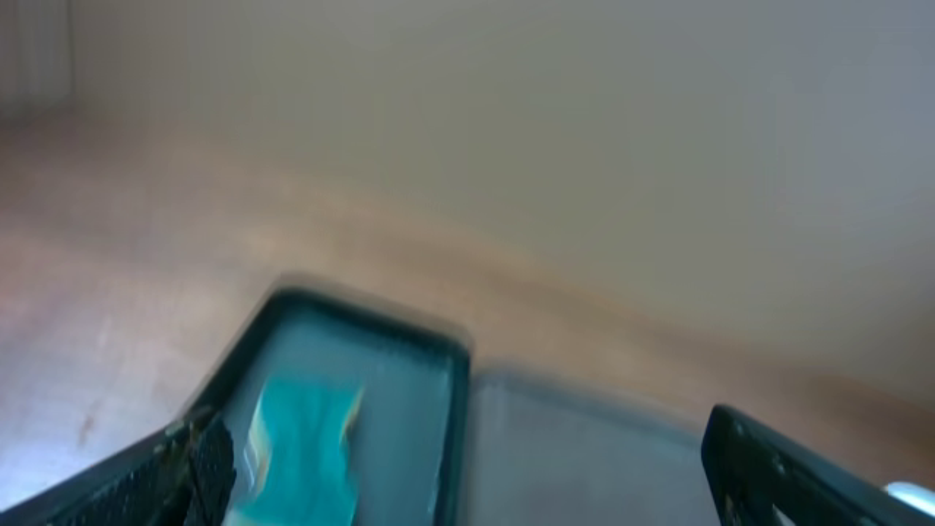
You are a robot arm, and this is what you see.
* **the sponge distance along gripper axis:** 18.7 cm
